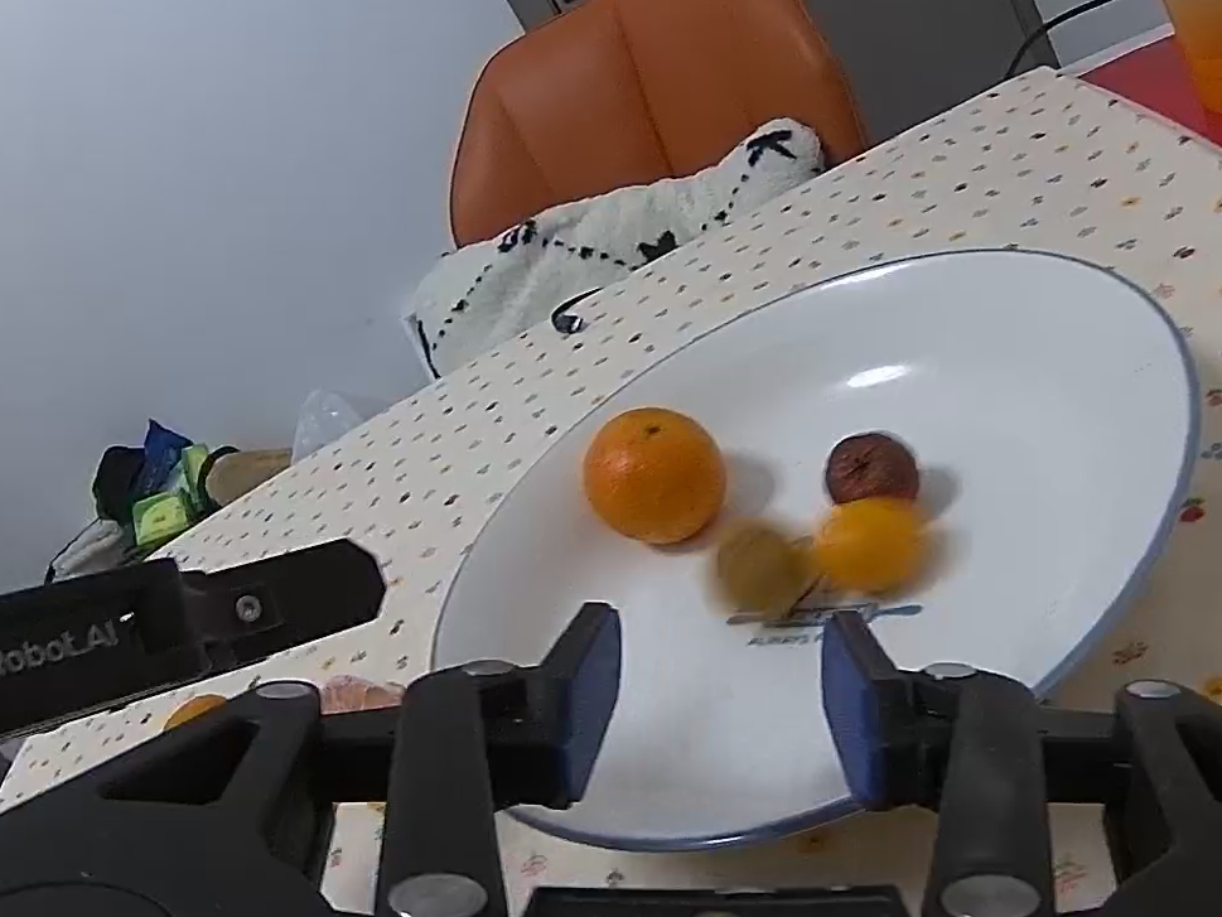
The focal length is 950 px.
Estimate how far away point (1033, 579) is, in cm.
20.3
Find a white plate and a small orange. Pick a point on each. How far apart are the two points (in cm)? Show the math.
White plate: at (1037, 385), depth ≈ 24.5 cm
Small orange: at (651, 464), depth ≈ 27.2 cm
Difference across the image ≈ 10.8 cm
Depth difference = 27.2 − 24.5 = 2.7 cm
Straight-line distance = √(difference across the image² + depth difference²) = √(10.8² + 2.7²) = 11.1 cm
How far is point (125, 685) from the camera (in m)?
0.116
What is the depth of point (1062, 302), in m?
0.243
